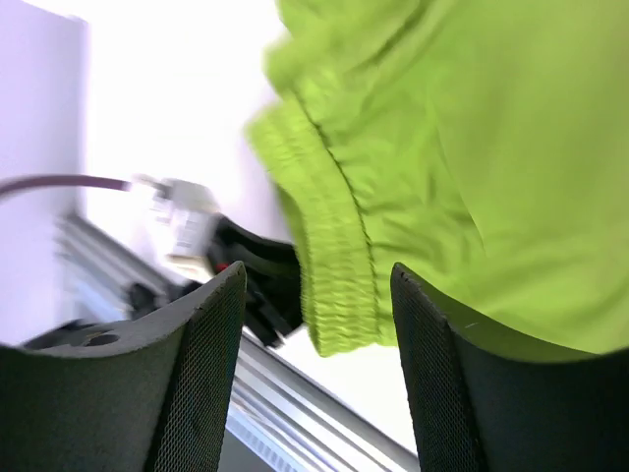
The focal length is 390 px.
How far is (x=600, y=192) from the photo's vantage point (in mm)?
244

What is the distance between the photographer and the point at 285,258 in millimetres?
325

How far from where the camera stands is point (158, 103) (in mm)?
466

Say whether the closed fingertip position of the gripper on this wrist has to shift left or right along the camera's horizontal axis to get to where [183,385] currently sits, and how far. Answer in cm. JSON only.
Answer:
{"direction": "left", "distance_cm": 3.2}

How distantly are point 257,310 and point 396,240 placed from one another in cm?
12.1

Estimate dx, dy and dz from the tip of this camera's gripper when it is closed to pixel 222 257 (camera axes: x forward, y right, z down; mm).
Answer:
(138, -73, -3)

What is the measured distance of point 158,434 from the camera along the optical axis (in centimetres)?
7.9

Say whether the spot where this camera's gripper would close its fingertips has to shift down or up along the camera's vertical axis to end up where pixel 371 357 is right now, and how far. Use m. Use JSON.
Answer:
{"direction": "down", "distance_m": 0.099}

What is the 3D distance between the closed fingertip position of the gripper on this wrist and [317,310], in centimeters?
18.3

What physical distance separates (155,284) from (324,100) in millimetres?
351

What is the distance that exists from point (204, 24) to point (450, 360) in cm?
44.0

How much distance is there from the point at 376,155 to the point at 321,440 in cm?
31.4

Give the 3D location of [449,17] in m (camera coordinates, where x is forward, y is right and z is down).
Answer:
(0.271, 0.088, -0.154)

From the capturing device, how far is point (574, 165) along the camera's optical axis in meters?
0.249

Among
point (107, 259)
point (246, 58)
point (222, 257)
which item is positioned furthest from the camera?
point (107, 259)

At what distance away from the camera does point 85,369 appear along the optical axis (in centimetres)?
5.6

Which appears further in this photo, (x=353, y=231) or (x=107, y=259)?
(x=107, y=259)

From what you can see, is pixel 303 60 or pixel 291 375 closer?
pixel 303 60

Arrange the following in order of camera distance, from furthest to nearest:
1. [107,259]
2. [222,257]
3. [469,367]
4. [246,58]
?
[107,259] → [246,58] → [222,257] → [469,367]

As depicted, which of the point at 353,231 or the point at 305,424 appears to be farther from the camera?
the point at 305,424

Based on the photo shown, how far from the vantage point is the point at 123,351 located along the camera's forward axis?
73 mm

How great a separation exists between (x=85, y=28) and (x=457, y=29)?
19.38 inches

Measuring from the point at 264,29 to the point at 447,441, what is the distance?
15.45 inches

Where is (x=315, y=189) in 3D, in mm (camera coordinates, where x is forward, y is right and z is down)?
(315, -6, -40)

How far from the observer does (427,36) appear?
0.278 metres

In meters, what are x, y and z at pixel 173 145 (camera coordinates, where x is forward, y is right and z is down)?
(0.464, -0.179, -0.111)

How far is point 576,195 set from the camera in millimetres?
251
